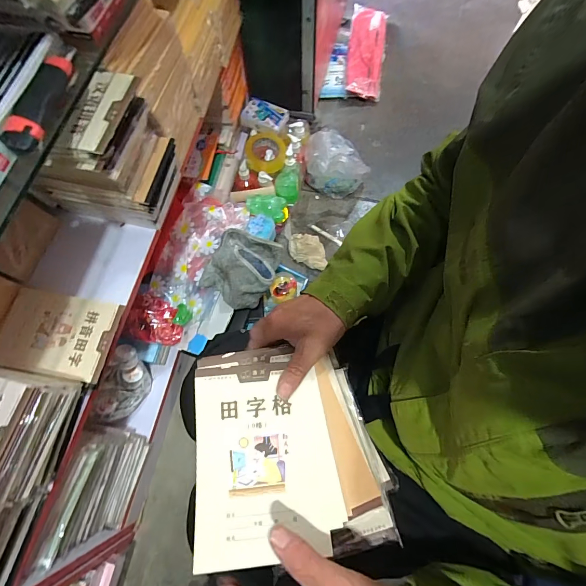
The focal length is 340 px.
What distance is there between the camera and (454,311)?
0.902ft

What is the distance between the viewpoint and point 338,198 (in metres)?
1.093

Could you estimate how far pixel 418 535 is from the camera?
40.6cm

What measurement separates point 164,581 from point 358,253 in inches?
33.98

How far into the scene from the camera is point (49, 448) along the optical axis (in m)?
0.457

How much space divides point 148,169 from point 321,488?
538mm

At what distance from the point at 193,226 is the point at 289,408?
64.3 cm

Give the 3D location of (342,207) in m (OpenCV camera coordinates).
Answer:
(0.160, -0.278, 1.092)

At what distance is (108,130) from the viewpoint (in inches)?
17.34

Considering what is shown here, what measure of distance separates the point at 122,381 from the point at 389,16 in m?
1.590

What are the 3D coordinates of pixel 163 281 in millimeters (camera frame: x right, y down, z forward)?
(-331, -29, 860)

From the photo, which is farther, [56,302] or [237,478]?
[56,302]

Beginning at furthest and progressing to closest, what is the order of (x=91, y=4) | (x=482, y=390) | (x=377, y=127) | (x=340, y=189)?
(x=377, y=127)
(x=340, y=189)
(x=91, y=4)
(x=482, y=390)

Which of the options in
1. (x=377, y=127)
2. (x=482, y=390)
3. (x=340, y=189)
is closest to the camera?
(x=482, y=390)

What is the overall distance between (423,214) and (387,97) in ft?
3.427

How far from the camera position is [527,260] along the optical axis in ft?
0.745

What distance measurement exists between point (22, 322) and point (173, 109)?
472 millimetres

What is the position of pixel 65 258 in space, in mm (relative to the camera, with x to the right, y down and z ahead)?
(-430, -65, 631)

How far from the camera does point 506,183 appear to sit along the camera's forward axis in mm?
245

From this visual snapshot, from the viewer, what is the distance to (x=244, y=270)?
0.746 metres

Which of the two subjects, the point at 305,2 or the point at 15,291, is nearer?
the point at 15,291

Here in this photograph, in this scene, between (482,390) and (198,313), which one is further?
(198,313)

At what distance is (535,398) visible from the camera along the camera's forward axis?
20.3cm
